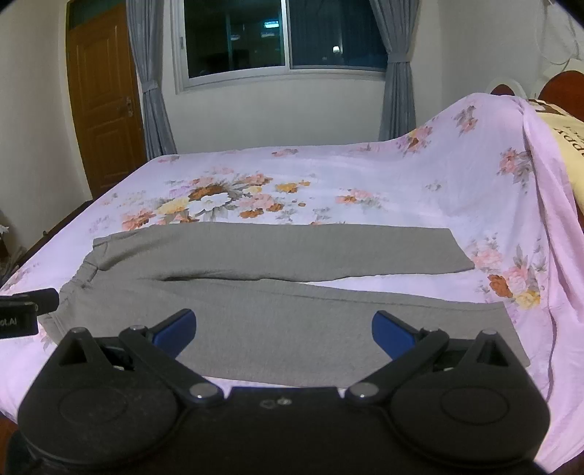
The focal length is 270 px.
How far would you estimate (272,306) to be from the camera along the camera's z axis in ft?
1.374

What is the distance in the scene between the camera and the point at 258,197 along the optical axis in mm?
777

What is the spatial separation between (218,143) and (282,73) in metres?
0.743

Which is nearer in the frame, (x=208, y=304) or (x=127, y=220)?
(x=208, y=304)

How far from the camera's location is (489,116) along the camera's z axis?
529 millimetres

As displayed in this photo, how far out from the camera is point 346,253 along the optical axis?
1.733 ft

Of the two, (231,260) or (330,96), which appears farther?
(330,96)

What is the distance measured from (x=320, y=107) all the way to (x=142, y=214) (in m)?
1.590

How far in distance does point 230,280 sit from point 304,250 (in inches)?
6.34

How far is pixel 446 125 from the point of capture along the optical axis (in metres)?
0.733

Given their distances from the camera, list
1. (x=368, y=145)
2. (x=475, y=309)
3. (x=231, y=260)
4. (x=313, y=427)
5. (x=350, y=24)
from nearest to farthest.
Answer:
1. (x=313, y=427)
2. (x=475, y=309)
3. (x=231, y=260)
4. (x=368, y=145)
5. (x=350, y=24)

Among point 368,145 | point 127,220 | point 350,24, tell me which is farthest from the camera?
point 350,24

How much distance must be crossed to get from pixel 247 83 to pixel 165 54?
751 mm

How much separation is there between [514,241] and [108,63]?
9.155 ft

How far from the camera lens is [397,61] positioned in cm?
150.5

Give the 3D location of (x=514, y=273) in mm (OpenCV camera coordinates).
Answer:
(476, 52, 423)

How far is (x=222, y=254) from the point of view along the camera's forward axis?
0.521 meters

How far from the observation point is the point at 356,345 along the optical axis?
354 millimetres

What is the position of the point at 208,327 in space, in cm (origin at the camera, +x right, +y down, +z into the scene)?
(-12.1, 11.9, 38.6)

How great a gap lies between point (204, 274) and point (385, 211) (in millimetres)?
467

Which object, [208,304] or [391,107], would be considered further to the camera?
[391,107]

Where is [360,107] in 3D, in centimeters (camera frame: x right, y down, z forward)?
(54.0, -107.0, 180.8)

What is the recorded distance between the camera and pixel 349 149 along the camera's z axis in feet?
3.986
